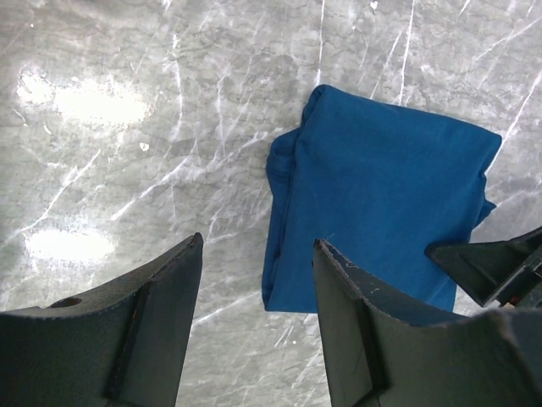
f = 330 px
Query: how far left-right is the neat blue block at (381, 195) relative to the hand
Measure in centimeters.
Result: Maybe 11.5 centimeters to the right.
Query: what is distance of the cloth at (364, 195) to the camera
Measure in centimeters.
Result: Approximately 32.2 centimeters.
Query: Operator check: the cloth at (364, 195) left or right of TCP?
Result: I'd say right.
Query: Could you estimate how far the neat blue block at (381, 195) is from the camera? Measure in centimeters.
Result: The depth is 32.8 centimeters.
